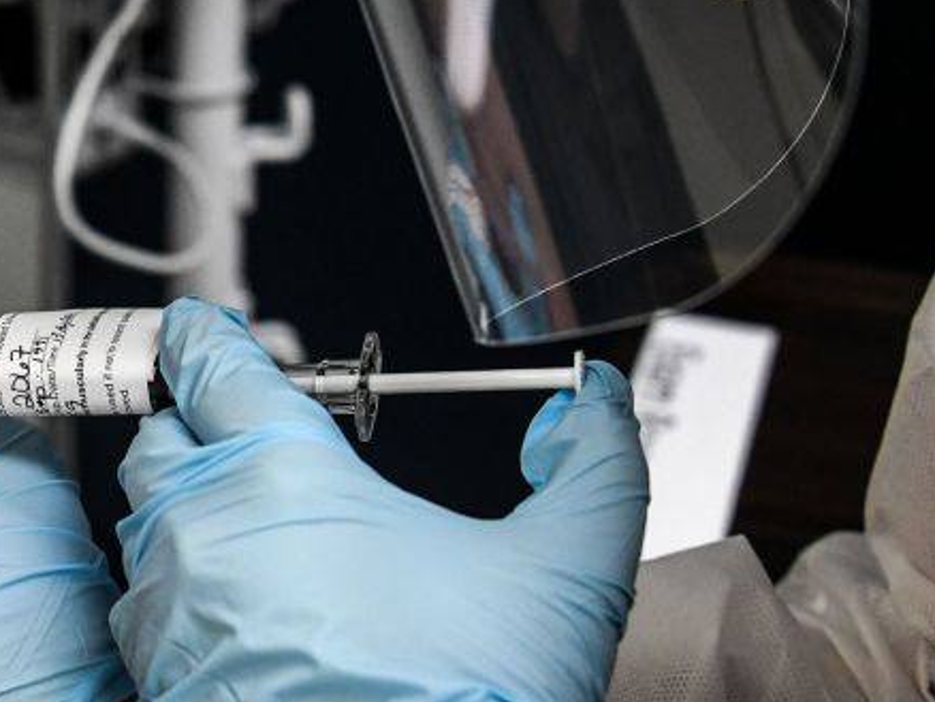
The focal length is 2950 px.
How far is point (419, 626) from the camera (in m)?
0.584
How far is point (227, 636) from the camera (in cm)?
58.7
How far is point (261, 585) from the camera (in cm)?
58.8
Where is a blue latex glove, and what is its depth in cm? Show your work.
Position in the image: (353, 589)
Edges: (118, 617), (637, 555)
Apparent size = sqrt((637 - 118)**2 + (617 - 555)**2) = 523 px
True size ~ 10.6 cm
Depth = focal length * true size / apparent size = 2950 * 10.6 / 523 = 59.8 cm
